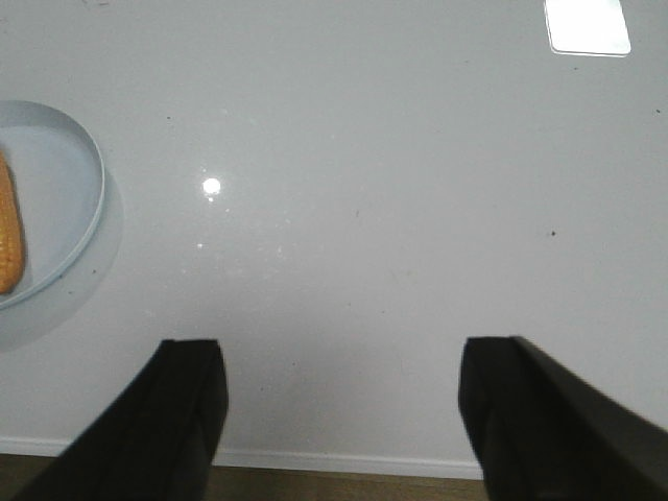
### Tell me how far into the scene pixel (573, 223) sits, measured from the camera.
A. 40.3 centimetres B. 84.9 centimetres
A

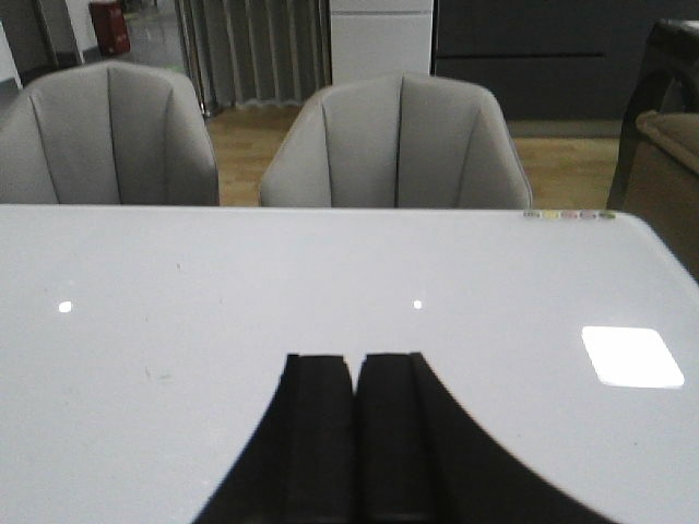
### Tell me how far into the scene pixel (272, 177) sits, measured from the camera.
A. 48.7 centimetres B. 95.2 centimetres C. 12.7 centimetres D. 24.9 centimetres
B

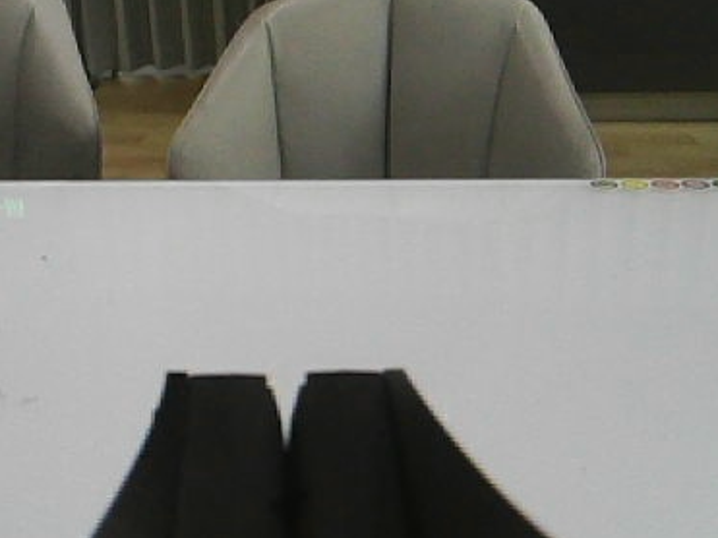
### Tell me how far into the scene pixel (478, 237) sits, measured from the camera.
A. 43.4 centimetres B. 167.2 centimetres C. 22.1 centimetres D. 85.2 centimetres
D

